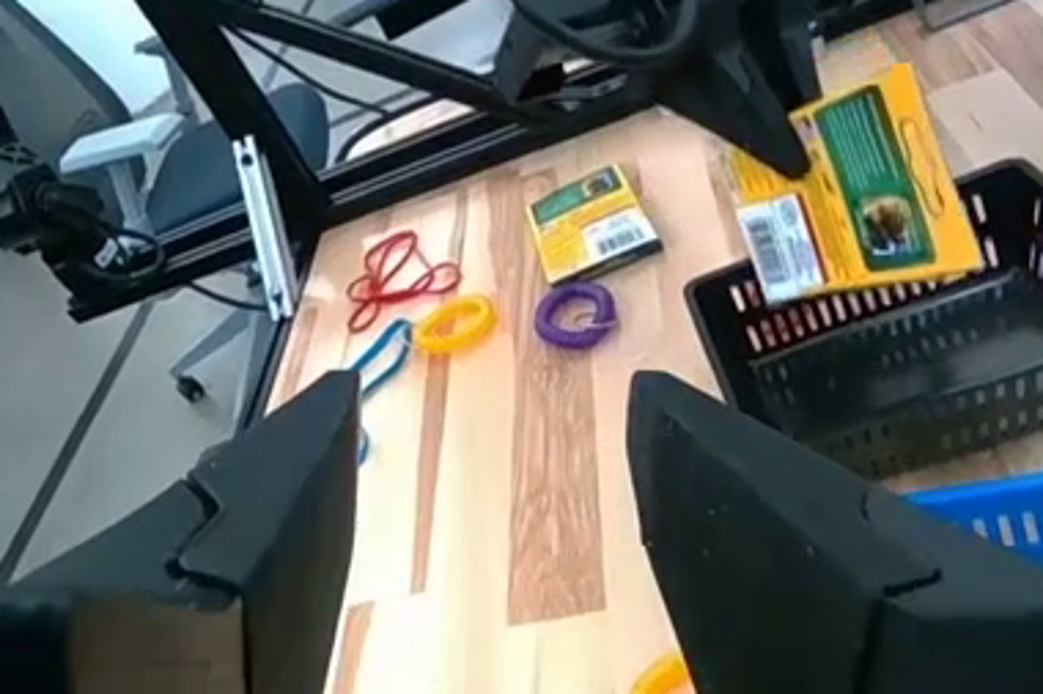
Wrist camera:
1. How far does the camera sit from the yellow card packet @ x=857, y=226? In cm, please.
Roughly 32.0 cm.
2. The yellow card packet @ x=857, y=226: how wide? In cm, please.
Somewhere near 8.2 cm.
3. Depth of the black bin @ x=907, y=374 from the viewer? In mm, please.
Its depth is about 393 mm.
